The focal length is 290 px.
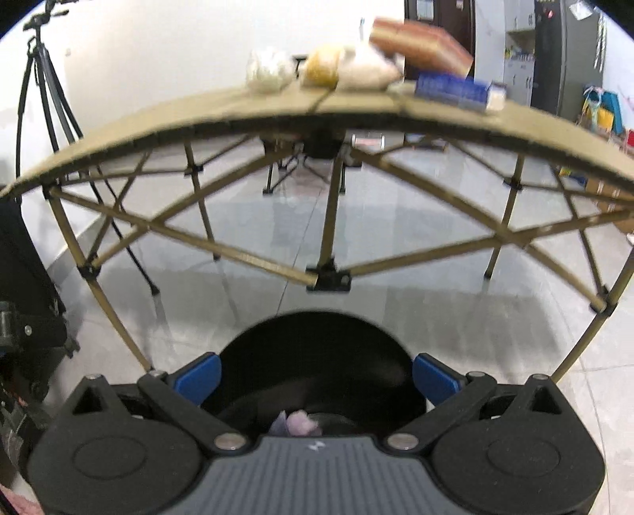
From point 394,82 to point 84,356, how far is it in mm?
898

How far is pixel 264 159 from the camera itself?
9.49 inches

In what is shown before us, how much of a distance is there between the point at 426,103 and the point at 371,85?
2.36 inches

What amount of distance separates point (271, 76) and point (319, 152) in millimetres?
148

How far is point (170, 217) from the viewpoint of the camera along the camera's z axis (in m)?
0.29

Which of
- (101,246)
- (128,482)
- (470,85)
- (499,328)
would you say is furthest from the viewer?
(101,246)

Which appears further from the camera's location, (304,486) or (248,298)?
(248,298)

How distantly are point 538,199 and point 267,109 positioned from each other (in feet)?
5.30

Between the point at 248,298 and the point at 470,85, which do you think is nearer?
the point at 470,85

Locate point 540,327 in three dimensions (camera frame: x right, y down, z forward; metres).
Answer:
(0.589, 0.108, 0.615)

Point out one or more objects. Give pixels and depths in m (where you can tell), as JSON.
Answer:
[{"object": "fridge", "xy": [566, 52]}, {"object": "blue box", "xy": [455, 91], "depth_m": 0.194}, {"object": "white wad", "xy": [366, 71], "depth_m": 0.208}, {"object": "black round bin", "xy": [317, 356], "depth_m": 0.378}, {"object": "tan folding table", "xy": [158, 115]}, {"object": "brown box", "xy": [419, 43], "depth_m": 0.173}]

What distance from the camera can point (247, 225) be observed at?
1025 millimetres

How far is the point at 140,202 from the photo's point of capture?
4.344ft

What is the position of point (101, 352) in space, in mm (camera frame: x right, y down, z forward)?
(-584, 177, 618)

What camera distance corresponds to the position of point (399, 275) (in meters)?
0.79

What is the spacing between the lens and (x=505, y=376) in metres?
0.53

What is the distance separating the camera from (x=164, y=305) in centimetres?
74.0

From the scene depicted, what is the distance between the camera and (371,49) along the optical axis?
204mm
